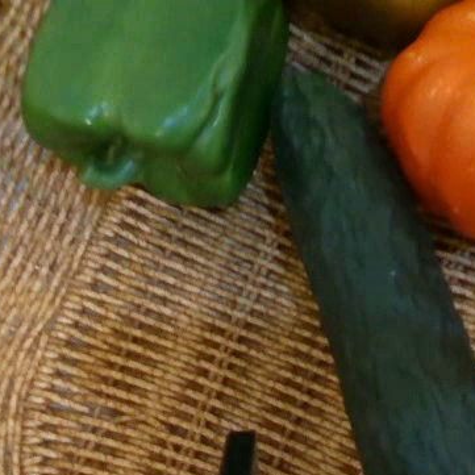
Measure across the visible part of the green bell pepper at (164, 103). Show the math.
Physical size: about 7.9 cm
Endpoints: (21, 103), (270, 103)
Size in the image = 270 - 21 = 249 px
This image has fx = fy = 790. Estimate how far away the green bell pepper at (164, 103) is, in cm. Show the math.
Depth = focal length * physical size / size in the image = 790 * 7.9 / 249 = 25.1 cm
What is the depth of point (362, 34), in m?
0.28
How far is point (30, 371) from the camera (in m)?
0.28
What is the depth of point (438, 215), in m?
0.25
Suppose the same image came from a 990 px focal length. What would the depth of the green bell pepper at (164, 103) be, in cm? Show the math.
Depth = focal length * physical size / size in the image = 990 * 7.9 / 249 = 31.4 cm
